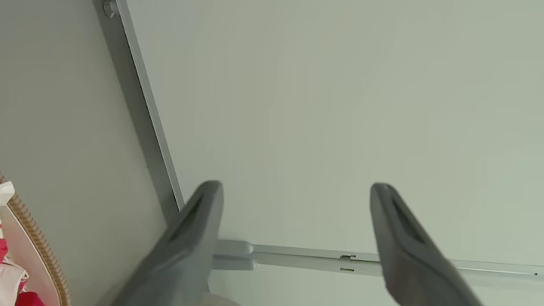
- Judging by depth only, is the spot at (x=302, y=215) nearer to the viewer than the spot at (x=301, y=80)? Format: JSON
- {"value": false}
- What's the front-to-back distance from the spot at (x=38, y=128) to the spot at (x=373, y=149), relative to the camera, in mm? Format: JSON
- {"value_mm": 145}
- I wonder if the spot at (x=269, y=284) is further away from the camera than the spot at (x=442, y=196). Format: JSON
- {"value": true}
- distance camera the spot at (x=71, y=10)
Use mm. Format: JSON
- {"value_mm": 704}
- What is the true 3D distance from the spot at (x=373, y=149) to the spot at (x=302, y=215), in mm? Format: JSON
- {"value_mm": 242}
- Estimate the real-world distance between the spot at (x=71, y=10) and the spot at (x=269, y=284). Use mm. Format: JSON
- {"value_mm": 792}
